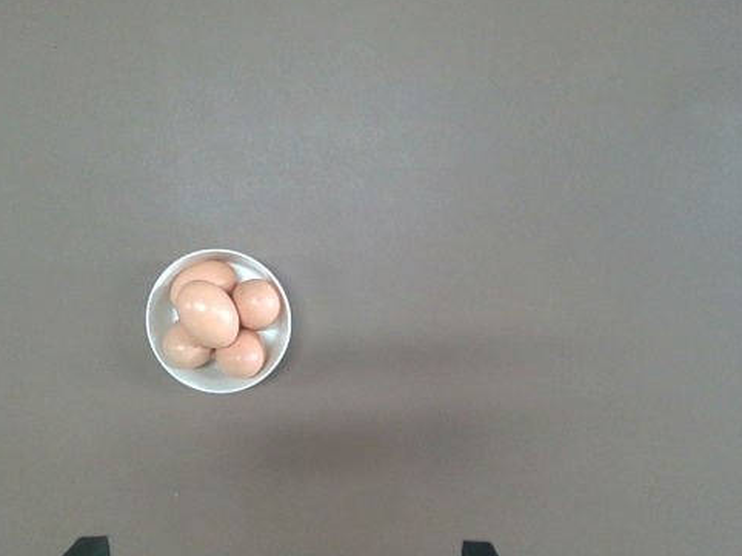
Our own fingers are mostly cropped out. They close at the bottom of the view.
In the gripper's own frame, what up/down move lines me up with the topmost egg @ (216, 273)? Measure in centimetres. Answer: up by 7.4 centimetres
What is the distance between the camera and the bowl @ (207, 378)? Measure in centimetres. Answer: about 50.3 centimetres
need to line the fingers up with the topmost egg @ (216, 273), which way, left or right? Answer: left
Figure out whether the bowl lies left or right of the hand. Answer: left
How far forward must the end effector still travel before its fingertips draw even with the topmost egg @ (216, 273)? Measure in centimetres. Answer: about 34.4 centimetres
